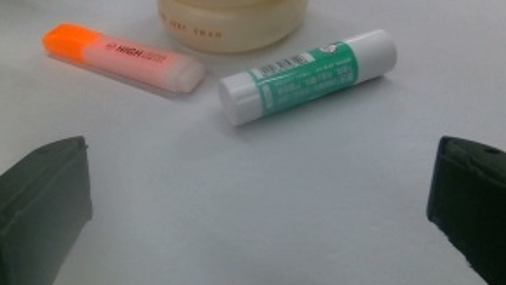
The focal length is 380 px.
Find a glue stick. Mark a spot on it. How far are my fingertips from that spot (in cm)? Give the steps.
Where the fingertips would meet: pixel (253, 155), depth ≈ 11.2 cm
Glue stick: pixel (308, 75), depth ≈ 18.9 cm
Ahead = object depth - fingertip depth = 18.9 - 11.2 = 7.7 cm
Right of the fingertips ≈ 3.4 cm
Down from the fingertips ≈ -3.4 cm
Total distance = √(ahead² + right² + down²) = √(7.7² + 3.4² + (-3.4)²) = 9.1 cm
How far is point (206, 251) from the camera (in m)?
0.150
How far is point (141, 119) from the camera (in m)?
0.208
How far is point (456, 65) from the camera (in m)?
0.217
